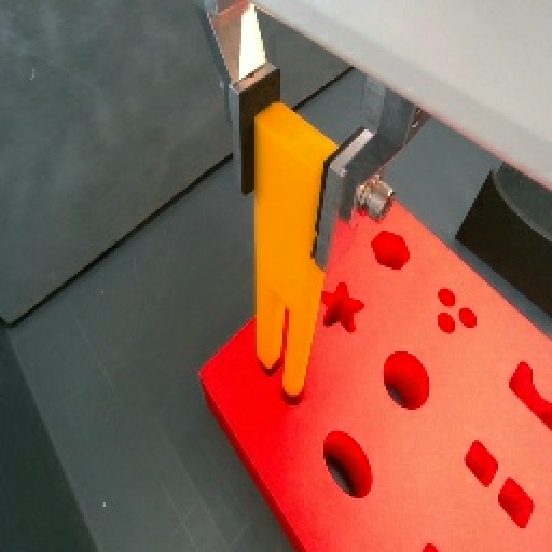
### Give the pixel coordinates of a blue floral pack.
I can't tell, because I don't see any blue floral pack.

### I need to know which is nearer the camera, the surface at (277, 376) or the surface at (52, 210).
The surface at (277, 376) is closer.

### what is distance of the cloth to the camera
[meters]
I'd need a view that shows the cloth, and this one doesn't.

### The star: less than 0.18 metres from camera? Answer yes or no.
No

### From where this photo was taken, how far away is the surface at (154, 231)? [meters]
Somewhere near 0.375 metres.

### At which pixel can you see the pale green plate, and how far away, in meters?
I'd need a view that shows the pale green plate, and this one doesn't.

